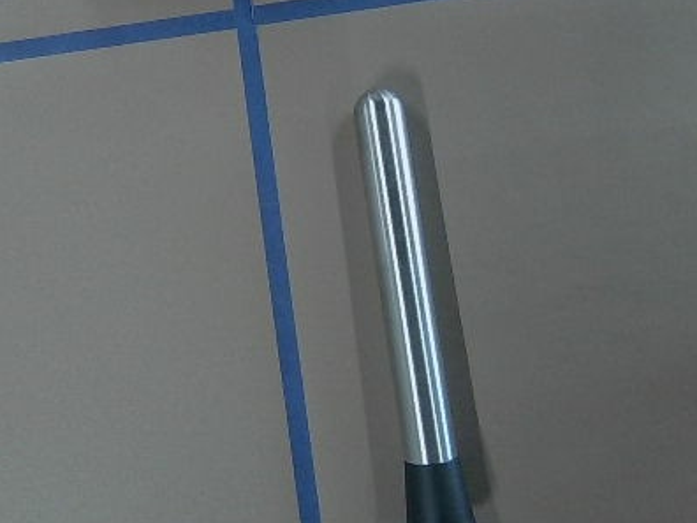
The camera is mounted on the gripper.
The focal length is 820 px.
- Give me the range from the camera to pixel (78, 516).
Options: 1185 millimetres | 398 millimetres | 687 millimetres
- 398 millimetres
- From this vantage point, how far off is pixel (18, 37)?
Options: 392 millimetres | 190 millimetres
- 392 millimetres
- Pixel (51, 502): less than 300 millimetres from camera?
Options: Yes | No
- No
